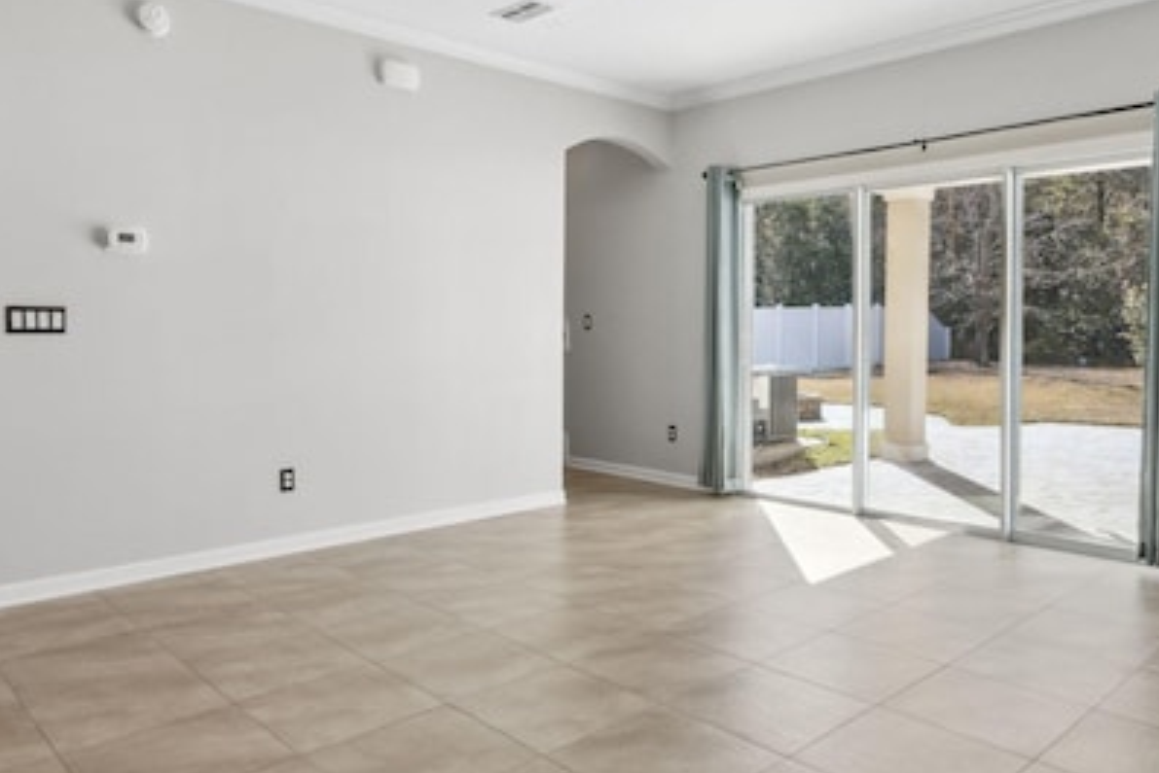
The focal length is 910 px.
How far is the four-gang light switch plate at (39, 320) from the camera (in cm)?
400.8
